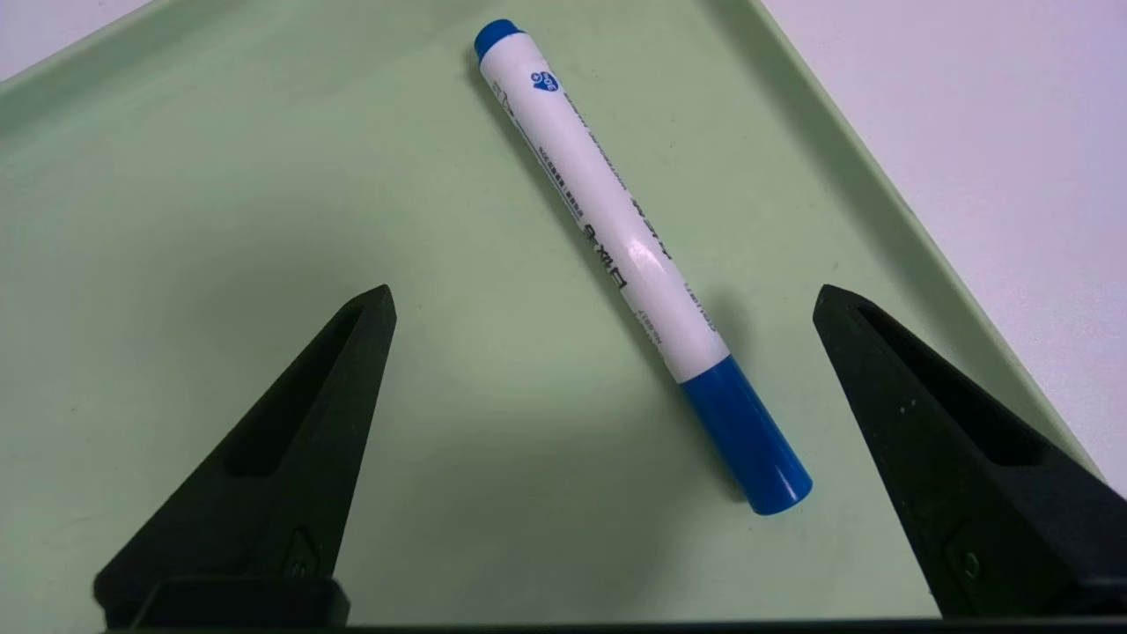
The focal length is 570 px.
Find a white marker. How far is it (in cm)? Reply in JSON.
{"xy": [616, 238], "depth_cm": 14.4}
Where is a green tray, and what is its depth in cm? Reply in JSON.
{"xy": [177, 177], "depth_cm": 16.2}
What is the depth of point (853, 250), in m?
0.157
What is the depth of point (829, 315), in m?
0.115
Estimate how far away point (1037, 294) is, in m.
0.158
